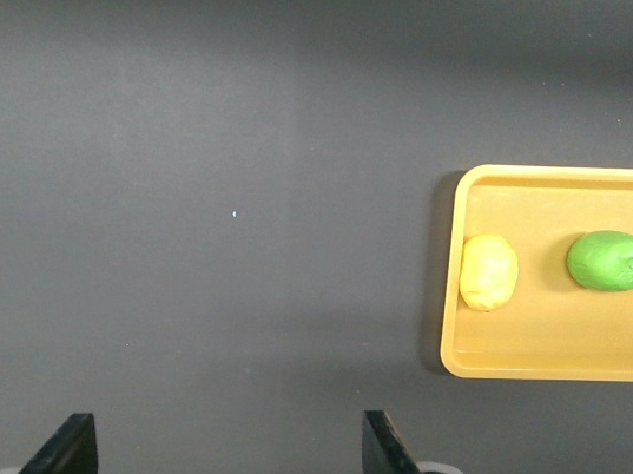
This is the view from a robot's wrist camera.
Prompt: Measure the apple located at column 601, row 259 to the potato located at column 488, row 271, straight line.
Response: 125 mm

